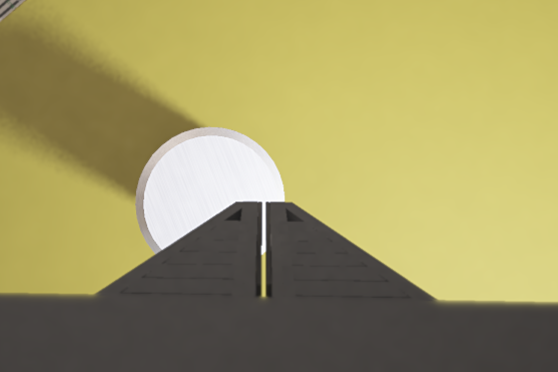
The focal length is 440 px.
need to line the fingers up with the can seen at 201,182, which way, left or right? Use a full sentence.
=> Compared with the jaws, the can seen at 201,182 is off to the left.
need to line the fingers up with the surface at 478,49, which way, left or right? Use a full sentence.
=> Compared with the jaws, the surface at 478,49 is off to the right.
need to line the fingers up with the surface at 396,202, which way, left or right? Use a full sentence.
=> Compared with the jaws, the surface at 396,202 is off to the right.
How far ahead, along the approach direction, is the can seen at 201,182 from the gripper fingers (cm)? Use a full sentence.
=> The along-axis distance from the fingertips to the can seen at 201,182 works out to 8.2 centimetres.
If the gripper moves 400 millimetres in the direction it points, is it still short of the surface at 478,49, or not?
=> nope
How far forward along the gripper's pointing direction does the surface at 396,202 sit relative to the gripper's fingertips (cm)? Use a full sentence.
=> The approach-axis offset between the TCP and the surface at 396,202 is 20.4 centimetres.
